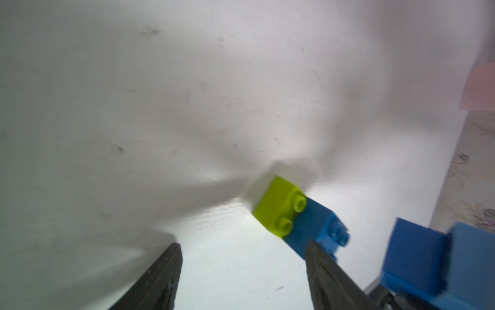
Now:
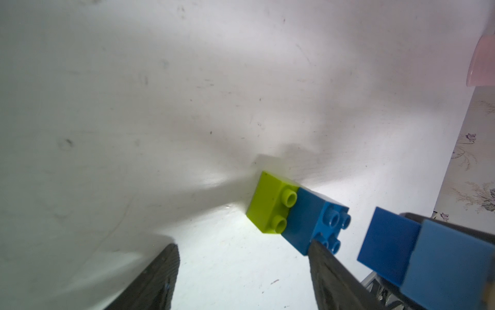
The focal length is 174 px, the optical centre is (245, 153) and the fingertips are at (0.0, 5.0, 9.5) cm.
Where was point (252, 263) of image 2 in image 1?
[260, 269]
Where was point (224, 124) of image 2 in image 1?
[247, 138]
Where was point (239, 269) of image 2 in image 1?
[248, 273]
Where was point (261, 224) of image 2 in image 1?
[267, 223]
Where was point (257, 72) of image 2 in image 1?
[278, 93]
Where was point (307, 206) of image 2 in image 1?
[313, 214]
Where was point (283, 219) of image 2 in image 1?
[290, 222]
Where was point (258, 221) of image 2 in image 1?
[265, 221]
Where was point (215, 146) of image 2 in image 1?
[237, 157]
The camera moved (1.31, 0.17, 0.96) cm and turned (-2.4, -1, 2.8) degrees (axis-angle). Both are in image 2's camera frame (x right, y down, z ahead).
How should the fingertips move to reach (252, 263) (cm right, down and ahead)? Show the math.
Match in image 1: (260, 269)
Lens distortion: small
With the camera's turn undone = (260, 269) rotated by (2.4, 1, -2.8) degrees = (268, 258)
Disparity in x = 268 - 252 = 16 px
Pixels from centre = 268 - 245 = 23 px
Depth = (focal length · move right - pixels from centre · move ahead) / disparity = (174 · 1.31 - 23 · 0.96) / 16 = (227.94 - 22.08) / 16 = 205.86 / 16 = 12.9 cm
Right of the camera ≈ 0.6 cm
Down from the camera ≈ 7.7 cm
From the fingertips = (right, down, depth) - fingertips = (0.6, 7.7, 12.9) - (0.0, 5.0, 9.5) = (0.6, 2.7, 3.4) cm
If I closed now, would that point be between the fingertips? no
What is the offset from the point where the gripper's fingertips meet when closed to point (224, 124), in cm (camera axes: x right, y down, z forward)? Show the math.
Match in image 1: (247, 138)
Lens distortion: small
With the camera's turn undone = (247, 138) rotated by (2.4, 1, -2.8) degrees = (249, 130)
Disparity in x = 249 - 224 = 25 px
Pixels from centre = 249 - 245 = 4 px
Depth = (focal length · move right - pixels from centre · move ahead) / disparity = (174 · 1.31 - 4 · 0.96) / 25 = (227.94 - 3.84) / 25 = 224.1 / 25 = 9.0 cm
Right of the camera = (x - centre x) · depth / focal length = (224 - 245) · 9.0 / 174 = -1.1 cm
Down from the camera = (y - centre y) · depth / focal length = (124 - 153) · 9.0 / 174 = -1.5 cm
From the fingertips = (right, down, depth) - fingertips = (-1.1, -1.5, 9.0) - (0.0, 5.0, 9.5) = (-1.1, -6.5, -0.5) cm
If I closed now, would that point be between the fingertips? no
